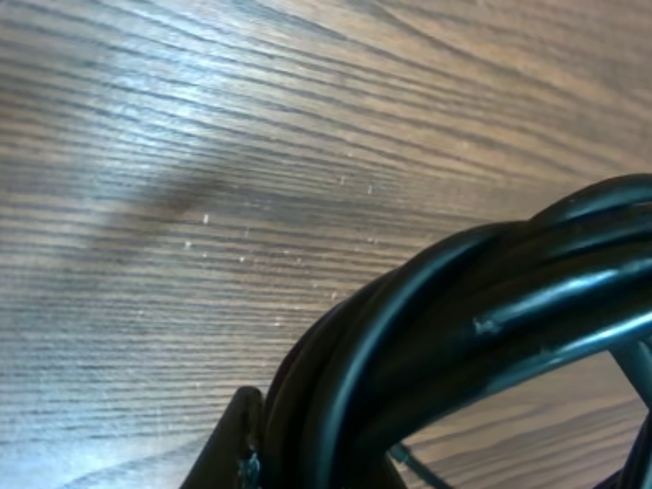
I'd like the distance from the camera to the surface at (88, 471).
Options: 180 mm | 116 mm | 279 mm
180 mm
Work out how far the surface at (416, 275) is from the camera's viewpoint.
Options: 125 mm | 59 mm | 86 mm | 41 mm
86 mm
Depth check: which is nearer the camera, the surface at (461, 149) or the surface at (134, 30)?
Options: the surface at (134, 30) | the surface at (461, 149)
the surface at (134, 30)
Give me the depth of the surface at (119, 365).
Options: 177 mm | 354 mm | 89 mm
177 mm
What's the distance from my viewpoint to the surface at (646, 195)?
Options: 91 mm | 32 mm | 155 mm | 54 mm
91 mm
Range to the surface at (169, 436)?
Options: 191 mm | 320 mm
191 mm
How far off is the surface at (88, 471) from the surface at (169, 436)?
28 mm
